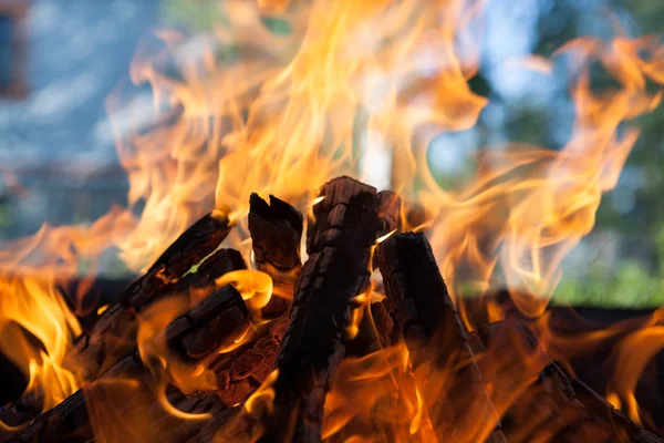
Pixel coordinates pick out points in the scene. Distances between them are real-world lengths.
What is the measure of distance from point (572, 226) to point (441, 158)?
20.2ft

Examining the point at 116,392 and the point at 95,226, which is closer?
the point at 116,392

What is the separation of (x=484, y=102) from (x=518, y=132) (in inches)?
160

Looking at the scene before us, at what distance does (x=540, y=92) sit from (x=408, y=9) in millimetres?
7347

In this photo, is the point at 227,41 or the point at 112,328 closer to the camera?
the point at 112,328

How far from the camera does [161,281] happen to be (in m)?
2.62

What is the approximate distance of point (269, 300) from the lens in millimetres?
2500

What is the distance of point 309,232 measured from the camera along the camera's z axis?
2381 mm

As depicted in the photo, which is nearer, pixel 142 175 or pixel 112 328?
pixel 112 328

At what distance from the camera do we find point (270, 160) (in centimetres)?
363

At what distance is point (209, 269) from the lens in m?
2.68

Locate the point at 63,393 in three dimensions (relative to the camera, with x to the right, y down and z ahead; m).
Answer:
(-1.31, 0.84, 2.37)

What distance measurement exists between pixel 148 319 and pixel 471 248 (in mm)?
5412

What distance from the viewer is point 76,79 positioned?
11.2 m

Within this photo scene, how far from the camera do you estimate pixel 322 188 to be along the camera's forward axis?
2535 millimetres

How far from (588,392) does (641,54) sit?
21.9 ft

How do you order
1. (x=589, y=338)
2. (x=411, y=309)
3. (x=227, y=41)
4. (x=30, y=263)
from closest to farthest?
(x=411, y=309) → (x=589, y=338) → (x=30, y=263) → (x=227, y=41)

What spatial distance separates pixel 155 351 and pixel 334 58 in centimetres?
278

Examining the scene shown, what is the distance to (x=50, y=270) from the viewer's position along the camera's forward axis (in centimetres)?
439

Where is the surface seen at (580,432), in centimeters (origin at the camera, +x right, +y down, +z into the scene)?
(91, 77, 178)

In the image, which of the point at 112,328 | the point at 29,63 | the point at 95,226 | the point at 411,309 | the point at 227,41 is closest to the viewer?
the point at 411,309

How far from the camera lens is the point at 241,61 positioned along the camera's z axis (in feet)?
28.8

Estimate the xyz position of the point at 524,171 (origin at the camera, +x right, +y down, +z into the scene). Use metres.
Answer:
(4.24, -1.11, 10.70)
